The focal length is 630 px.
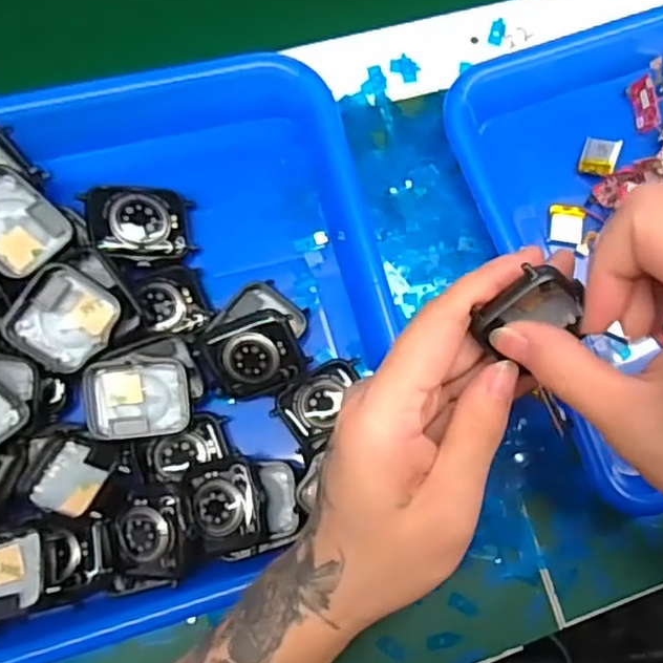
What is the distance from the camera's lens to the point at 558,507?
0.312 meters

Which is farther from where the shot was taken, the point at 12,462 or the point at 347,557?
the point at 12,462

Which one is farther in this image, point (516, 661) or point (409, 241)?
point (516, 661)

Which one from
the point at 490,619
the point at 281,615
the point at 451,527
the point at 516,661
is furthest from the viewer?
the point at 516,661

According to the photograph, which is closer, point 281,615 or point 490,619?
point 281,615

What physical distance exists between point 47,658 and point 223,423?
5.16 inches

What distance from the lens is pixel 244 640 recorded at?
0.234 metres

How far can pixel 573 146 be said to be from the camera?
34.9 cm

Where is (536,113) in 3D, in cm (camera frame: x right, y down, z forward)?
(11.9, -12.3, 35.8)

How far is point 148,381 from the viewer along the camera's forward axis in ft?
1.089

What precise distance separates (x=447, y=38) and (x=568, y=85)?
0.237ft

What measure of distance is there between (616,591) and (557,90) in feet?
0.929

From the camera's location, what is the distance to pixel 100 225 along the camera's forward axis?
0.340 m

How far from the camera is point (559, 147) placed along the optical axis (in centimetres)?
35.1

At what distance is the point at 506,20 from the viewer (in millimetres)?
371

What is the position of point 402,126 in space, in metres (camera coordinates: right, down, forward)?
(0.044, -0.111, 0.364)

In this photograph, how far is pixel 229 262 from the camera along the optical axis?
0.358m

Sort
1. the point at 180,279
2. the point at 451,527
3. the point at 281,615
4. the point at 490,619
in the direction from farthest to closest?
1. the point at 180,279
2. the point at 490,619
3. the point at 281,615
4. the point at 451,527

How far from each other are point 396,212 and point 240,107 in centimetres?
8.9

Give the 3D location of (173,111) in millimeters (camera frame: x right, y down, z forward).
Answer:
(-69, -104, 356)

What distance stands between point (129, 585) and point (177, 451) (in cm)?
6.5

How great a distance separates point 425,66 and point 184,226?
156mm

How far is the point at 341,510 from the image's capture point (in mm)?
210
